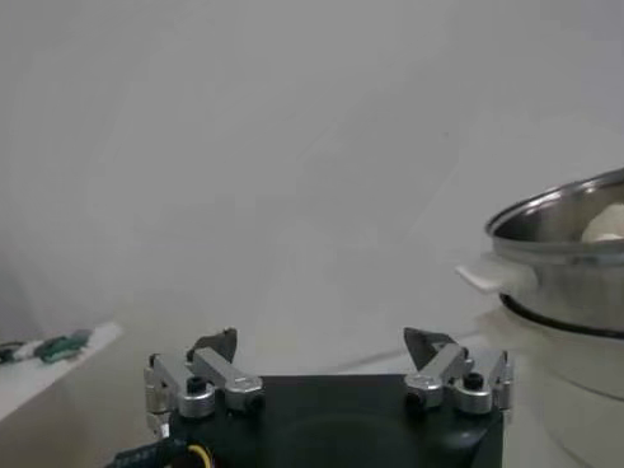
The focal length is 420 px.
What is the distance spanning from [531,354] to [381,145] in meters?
0.393

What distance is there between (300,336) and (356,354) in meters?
0.101

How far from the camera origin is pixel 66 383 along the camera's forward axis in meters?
0.766

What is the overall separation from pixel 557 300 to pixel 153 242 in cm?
60.9

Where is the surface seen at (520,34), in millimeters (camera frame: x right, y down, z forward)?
(309, -295, 627)

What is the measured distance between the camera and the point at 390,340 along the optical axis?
0.711 meters

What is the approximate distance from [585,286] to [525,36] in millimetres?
474

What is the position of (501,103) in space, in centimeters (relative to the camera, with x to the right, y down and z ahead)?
(28.8, -19.8, 64.3)

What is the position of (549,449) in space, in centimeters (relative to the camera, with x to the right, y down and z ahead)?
(23.2, 21.0, 40.9)

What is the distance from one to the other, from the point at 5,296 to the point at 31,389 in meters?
0.418

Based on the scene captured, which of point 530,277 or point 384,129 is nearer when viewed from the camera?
point 530,277

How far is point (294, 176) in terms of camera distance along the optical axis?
68.4 cm

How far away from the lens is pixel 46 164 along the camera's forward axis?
715mm

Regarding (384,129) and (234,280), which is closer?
(384,129)

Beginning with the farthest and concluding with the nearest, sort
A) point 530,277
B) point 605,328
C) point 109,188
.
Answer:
point 109,188 > point 530,277 > point 605,328

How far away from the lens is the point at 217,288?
0.721m

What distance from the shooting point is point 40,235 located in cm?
73.3

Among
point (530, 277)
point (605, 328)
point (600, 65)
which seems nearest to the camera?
point (605, 328)

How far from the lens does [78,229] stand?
72.6cm

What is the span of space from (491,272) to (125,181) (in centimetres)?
59.8

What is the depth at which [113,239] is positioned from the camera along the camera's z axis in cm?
72.4

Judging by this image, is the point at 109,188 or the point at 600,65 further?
the point at 109,188

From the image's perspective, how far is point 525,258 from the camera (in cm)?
34.9
